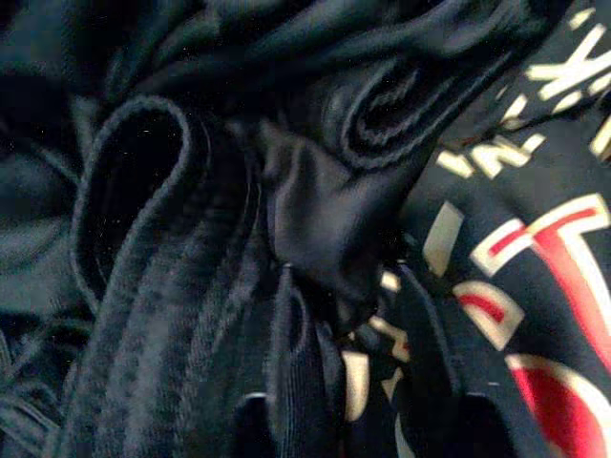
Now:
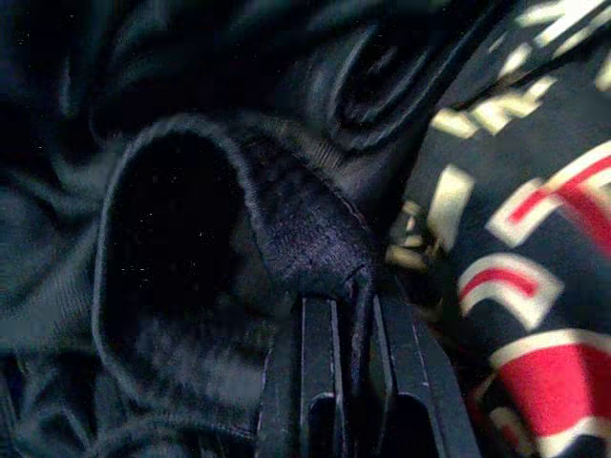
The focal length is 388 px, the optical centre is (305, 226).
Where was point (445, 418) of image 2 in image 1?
on the gripper
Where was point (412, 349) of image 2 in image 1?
on the gripper
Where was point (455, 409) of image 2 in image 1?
on the gripper
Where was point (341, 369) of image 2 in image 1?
on the gripper
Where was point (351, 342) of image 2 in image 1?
on the gripper
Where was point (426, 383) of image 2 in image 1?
on the gripper
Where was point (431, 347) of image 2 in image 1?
on the gripper
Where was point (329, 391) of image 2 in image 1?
on the gripper
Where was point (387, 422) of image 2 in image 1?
on the gripper
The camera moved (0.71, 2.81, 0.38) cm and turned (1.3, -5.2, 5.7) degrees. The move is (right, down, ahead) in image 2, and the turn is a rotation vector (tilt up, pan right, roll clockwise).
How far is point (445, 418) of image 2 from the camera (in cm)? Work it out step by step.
In image 1: it moves with the camera, so can't triangulate
Estimated depth ≈ 6.1 cm
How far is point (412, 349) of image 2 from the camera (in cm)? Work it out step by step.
In image 1: it moves with the camera, so can't triangulate
Estimated depth ≈ 7.0 cm
